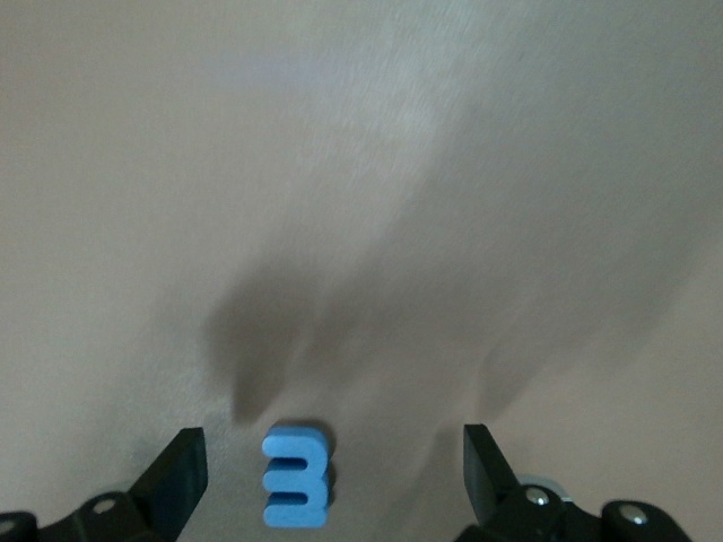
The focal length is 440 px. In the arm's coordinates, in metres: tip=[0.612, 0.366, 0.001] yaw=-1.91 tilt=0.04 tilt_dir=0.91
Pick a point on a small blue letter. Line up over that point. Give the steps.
Small blue letter: at (295, 479)
Where the gripper would land: (336, 427)
Offset right in the image ≈ -0.015 m
Offset up in the image ≈ -0.016 m
Image right, in the arm's axes = (cos(yaw), sin(yaw)) = (cos(-1.91), sin(-1.91)) = (-0.333, -0.943)
Image up, in the arm's axes = (-sin(yaw), cos(yaw)) = (0.943, -0.333)
Move = offset right · image right + offset up · image up = -0.015 · (-0.333, -0.943) + (-0.016) · (0.943, -0.333) = (-0.010, 0.019) m
Goal = tip + move = (0.612, 0.366) + (-0.010, 0.019) = (0.602, 0.385) m
Length of the move = √((-0.010)² + 0.019²) = 0.021 m
Lined up already (within 0.02 m)? 0.021 ≥ 0.02, so no
